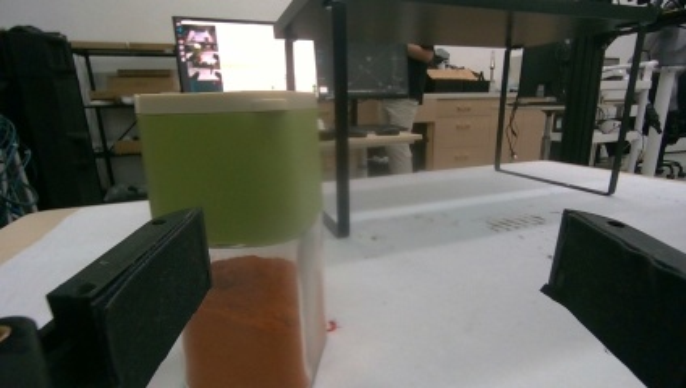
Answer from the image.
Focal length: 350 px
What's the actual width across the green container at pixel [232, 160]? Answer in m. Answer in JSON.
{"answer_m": 0.065}
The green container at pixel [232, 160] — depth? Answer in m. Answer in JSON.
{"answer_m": 0.116}
